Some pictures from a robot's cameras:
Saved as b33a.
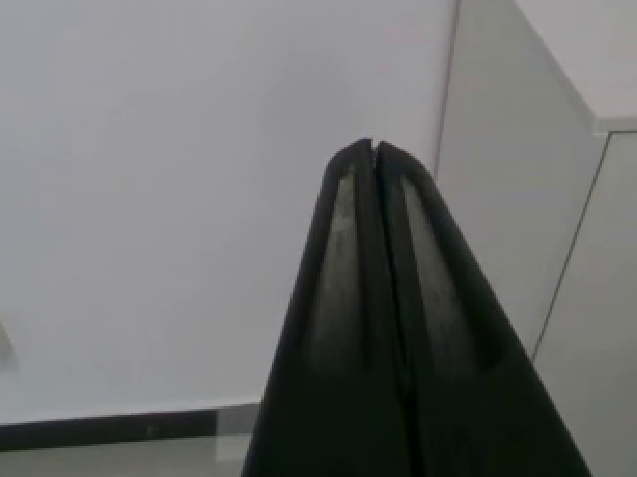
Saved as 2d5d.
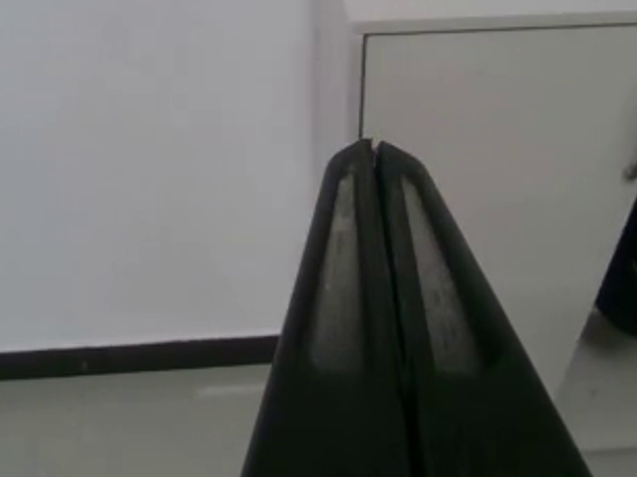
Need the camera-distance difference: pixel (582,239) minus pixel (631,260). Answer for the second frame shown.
approx. -0.201 m
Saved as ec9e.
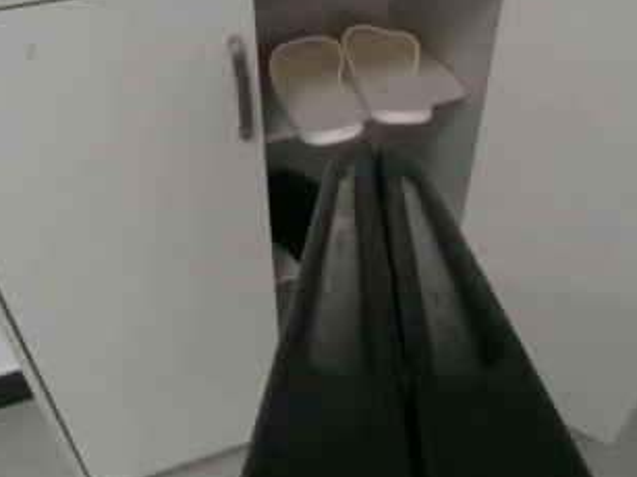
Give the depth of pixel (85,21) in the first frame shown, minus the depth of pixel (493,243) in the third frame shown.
-0.153 m
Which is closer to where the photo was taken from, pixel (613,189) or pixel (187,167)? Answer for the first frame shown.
pixel (613,189)
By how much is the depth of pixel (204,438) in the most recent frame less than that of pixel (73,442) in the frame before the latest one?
0.178 m
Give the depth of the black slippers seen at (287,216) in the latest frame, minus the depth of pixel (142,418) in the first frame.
-0.141 m
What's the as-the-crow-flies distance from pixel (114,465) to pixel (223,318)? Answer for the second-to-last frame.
approx. 0.236 m
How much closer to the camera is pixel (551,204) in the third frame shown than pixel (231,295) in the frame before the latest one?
0.317 m
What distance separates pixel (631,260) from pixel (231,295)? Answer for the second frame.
approx. 0.495 m
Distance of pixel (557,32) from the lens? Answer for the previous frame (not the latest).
approx. 0.410 m
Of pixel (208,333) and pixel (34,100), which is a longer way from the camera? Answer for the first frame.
pixel (208,333)
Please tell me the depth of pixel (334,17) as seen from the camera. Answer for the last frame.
approx. 0.738 m
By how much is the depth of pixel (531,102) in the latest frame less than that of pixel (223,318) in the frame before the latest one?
0.407 m
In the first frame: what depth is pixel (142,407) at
approx. 0.892 m
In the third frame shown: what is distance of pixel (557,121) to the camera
approx. 0.554 m
